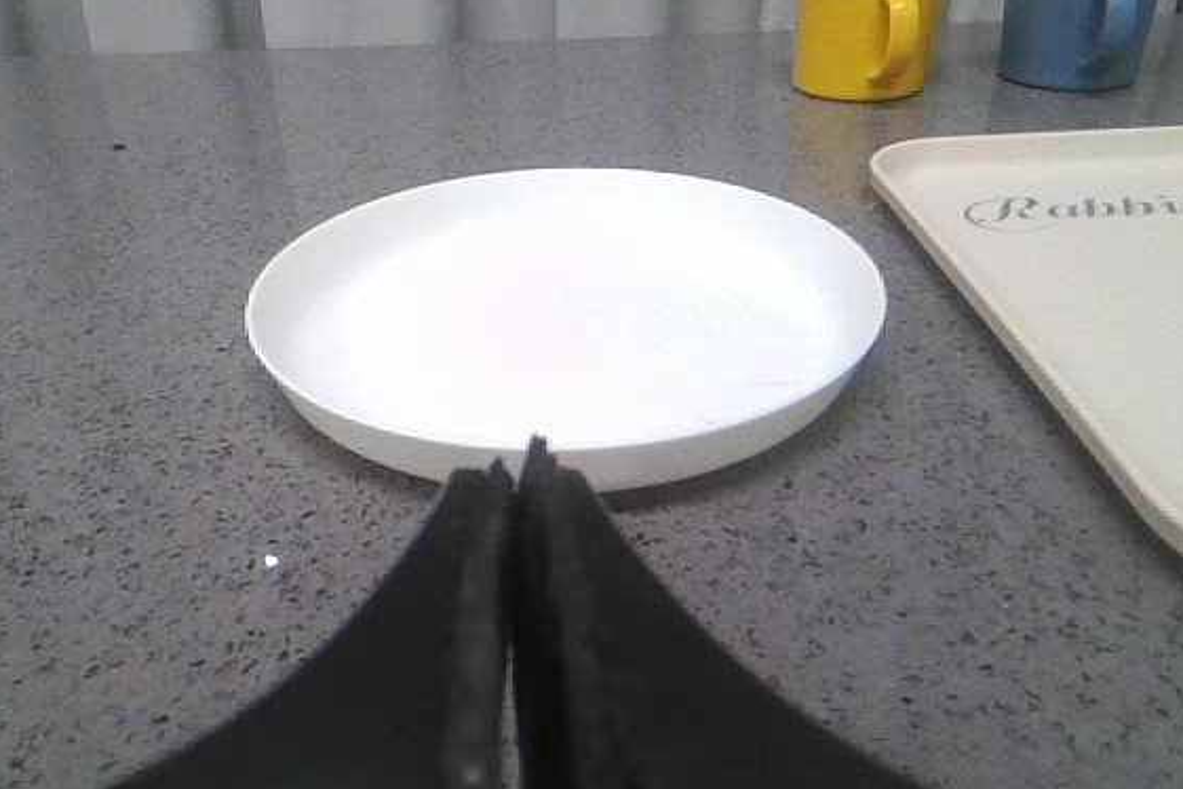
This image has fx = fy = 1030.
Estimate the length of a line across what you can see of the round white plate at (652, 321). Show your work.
True size ≈ 17.1 cm
Edge pixels: (247, 330), (878, 330)
Size in the image = 878 - 247 = 631 px
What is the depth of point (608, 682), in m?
0.074
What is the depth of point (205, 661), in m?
0.204
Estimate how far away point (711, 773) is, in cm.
6.3
